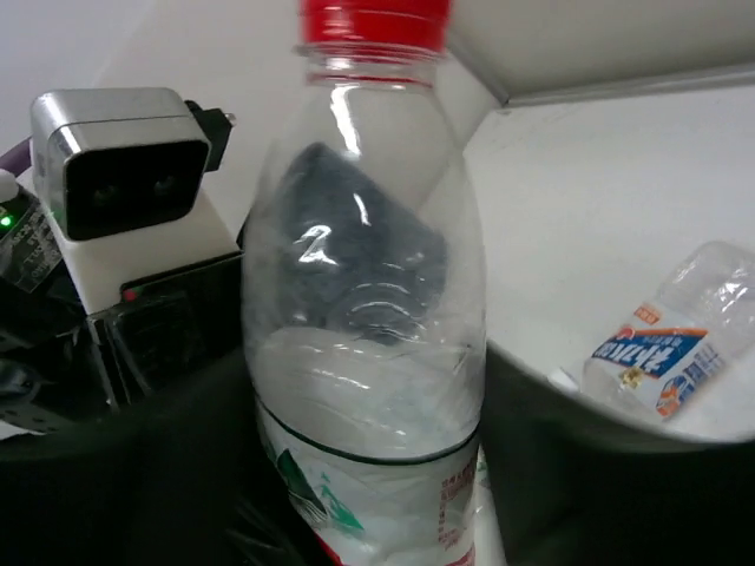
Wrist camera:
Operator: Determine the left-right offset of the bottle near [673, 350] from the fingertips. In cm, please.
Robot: Right by 22.6 cm
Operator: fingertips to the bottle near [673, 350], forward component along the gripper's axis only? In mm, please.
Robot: 104 mm
